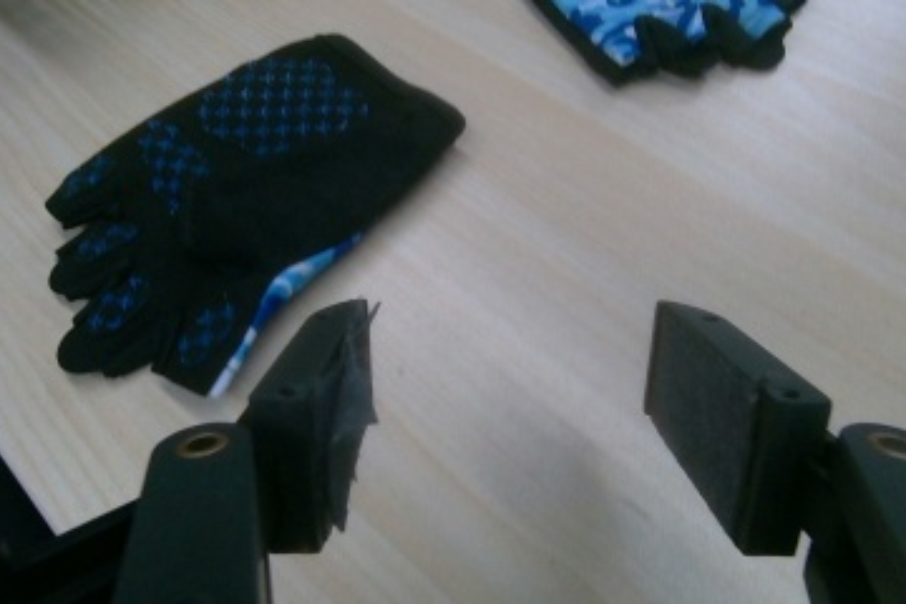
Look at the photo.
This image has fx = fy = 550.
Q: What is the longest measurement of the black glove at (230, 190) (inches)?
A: Roughly 5.2 inches.
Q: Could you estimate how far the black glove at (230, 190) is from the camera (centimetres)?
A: Roughly 16.2 centimetres.
